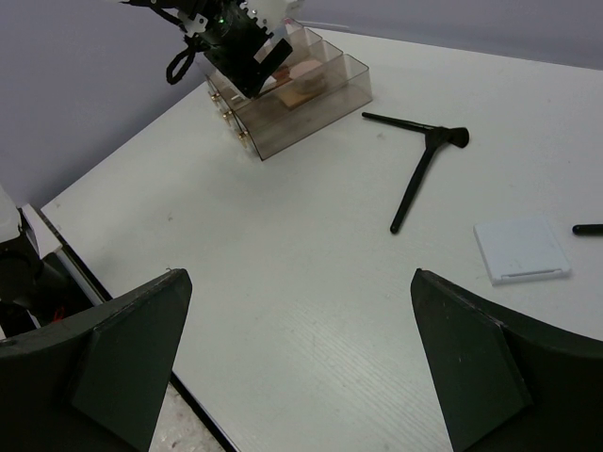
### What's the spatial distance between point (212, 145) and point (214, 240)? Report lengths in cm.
22.8

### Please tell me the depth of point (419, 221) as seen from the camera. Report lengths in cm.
46.1

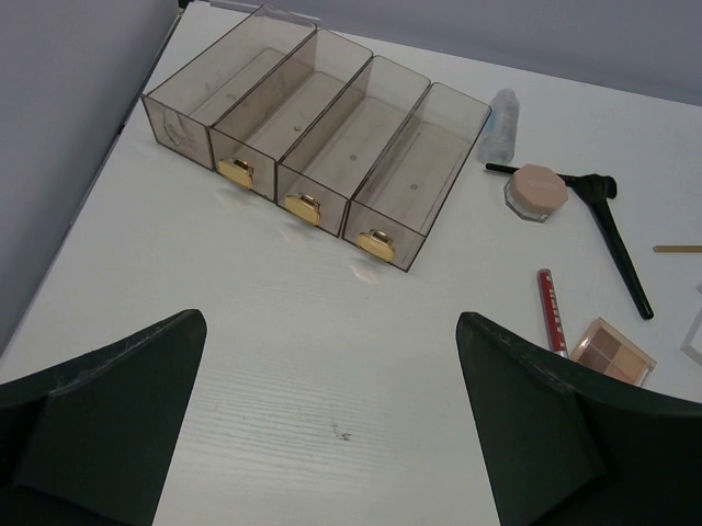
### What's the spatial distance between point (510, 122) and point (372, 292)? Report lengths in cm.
30.1

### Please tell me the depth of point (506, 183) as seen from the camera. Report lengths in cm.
52.3

